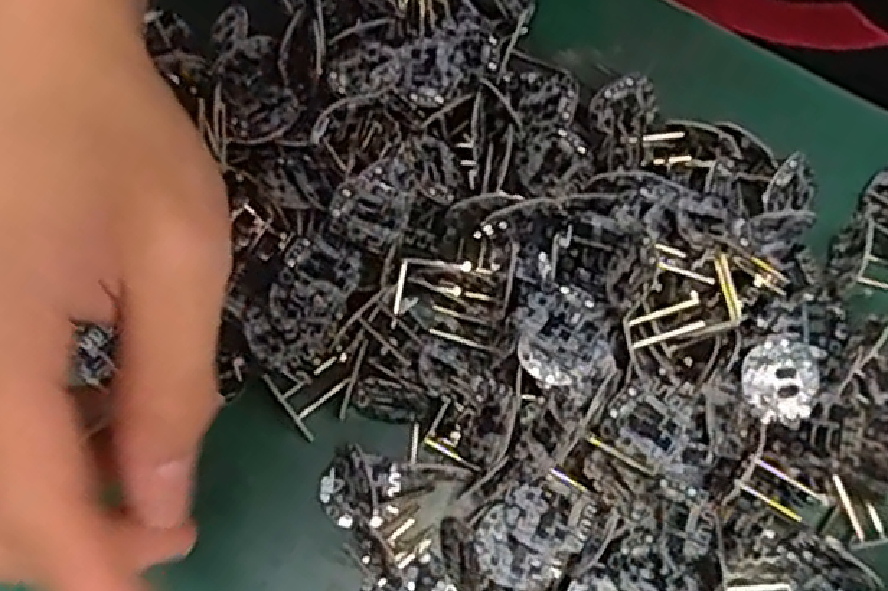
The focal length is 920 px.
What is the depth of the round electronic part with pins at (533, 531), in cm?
24.6
